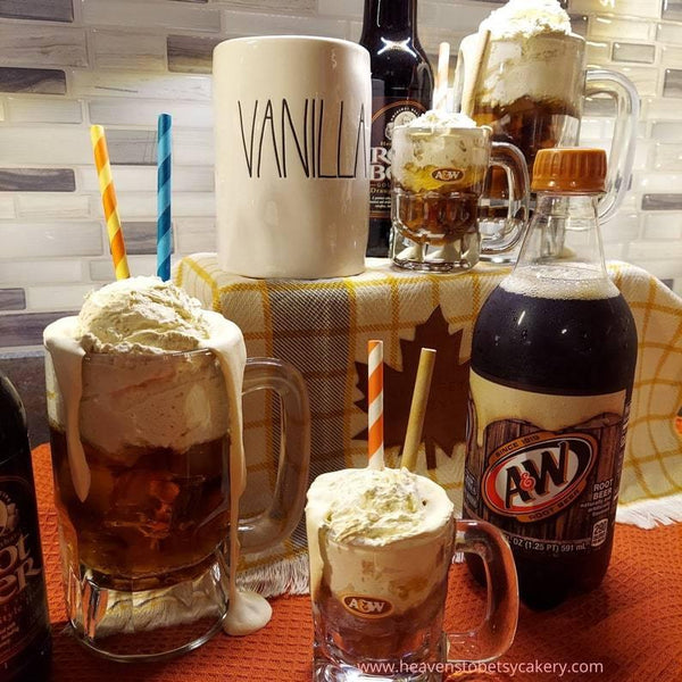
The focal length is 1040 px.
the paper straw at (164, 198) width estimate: 0.6 cm
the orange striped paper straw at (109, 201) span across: 0.7 cm
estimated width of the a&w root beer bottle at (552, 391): 7.5 cm
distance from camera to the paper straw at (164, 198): 48.3 cm
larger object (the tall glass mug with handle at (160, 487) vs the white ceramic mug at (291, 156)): The tall glass mug with handle
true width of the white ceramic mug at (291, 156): 7.9 cm
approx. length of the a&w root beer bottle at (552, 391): 21.9 cm
